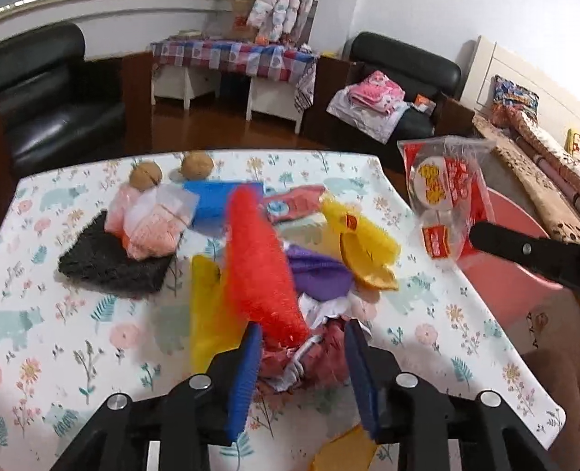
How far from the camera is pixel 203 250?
0.233m

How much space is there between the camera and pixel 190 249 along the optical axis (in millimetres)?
233

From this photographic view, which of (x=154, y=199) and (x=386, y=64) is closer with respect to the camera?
(x=154, y=199)

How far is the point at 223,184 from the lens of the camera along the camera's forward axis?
0.269 m

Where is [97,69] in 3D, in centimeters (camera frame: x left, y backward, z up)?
(84.0, -86.8, 73.4)

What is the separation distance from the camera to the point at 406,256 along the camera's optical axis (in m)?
0.272

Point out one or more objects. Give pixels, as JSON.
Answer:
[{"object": "red mesh sleeve", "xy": [261, 262]}, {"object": "worktop", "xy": [31, 313]}]

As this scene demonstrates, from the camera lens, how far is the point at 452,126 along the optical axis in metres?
1.273

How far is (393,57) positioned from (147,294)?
205.4cm

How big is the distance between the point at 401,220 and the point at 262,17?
1812 millimetres

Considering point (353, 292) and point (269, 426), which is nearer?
point (269, 426)

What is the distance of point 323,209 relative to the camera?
0.241 meters

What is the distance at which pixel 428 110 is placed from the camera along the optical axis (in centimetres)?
147.2

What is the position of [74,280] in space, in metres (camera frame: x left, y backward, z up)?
(0.178, -0.183, -0.032)

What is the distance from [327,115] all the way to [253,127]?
488 millimetres

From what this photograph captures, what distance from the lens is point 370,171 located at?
1.267 ft

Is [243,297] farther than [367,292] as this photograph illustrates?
No

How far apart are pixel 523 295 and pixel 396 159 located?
4.572ft
